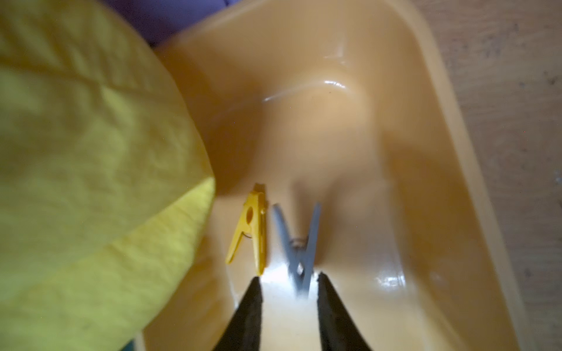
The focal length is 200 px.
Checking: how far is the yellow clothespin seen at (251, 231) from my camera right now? ~5.4 inches
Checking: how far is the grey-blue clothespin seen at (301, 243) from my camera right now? ~5.5 inches
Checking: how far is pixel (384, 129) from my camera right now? ~4.8 inches
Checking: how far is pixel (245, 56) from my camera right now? ~4.7 inches
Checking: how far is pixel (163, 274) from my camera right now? ~3.1 inches
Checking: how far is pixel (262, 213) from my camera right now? ~5.5 inches
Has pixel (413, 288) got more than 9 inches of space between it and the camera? nope
